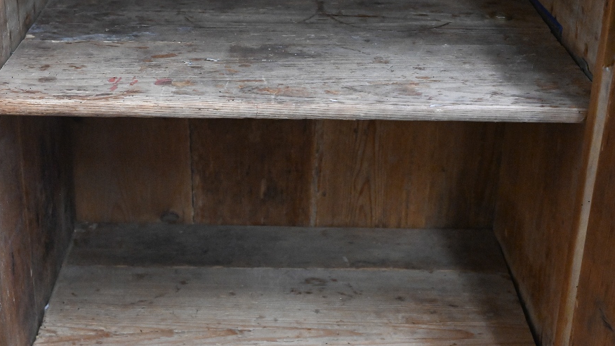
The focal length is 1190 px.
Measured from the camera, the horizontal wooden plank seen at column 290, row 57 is 1.57 m away.
